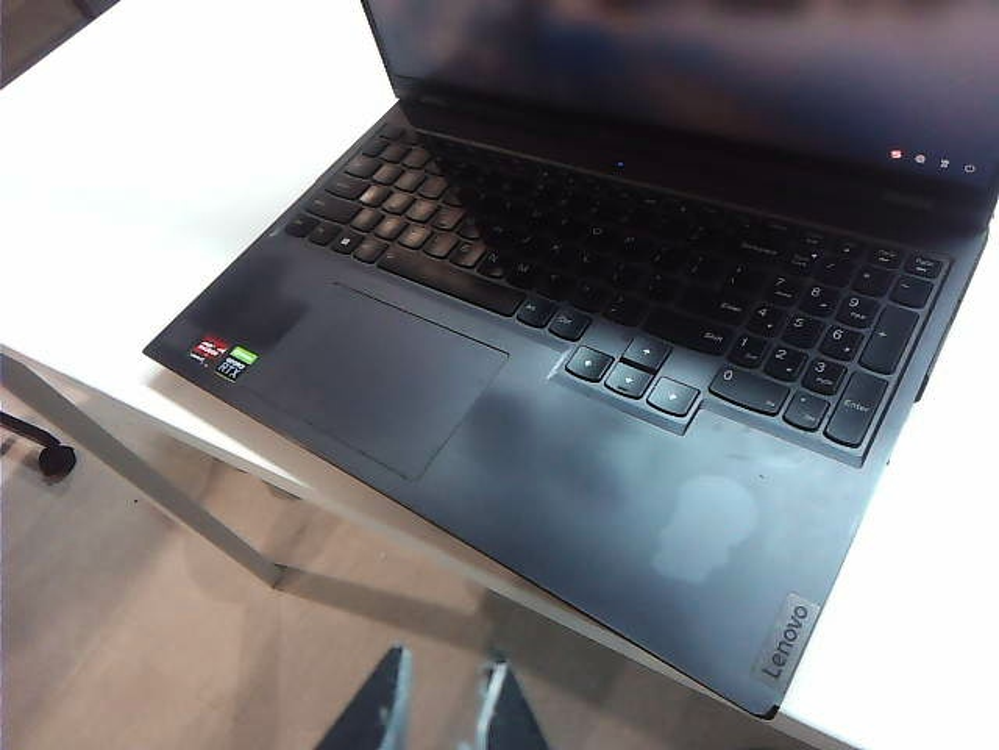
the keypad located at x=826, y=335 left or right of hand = right
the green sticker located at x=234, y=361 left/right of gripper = left
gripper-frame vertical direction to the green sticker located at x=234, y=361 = down
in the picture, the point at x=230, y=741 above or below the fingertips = below
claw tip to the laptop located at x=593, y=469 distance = 7.9 inches
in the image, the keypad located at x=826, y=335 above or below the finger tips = above
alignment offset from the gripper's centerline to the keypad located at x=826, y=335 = 5.5 inches to the right / 2.5 inches down
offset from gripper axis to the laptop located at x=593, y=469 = 1.6 inches to the right / 4.1 inches down
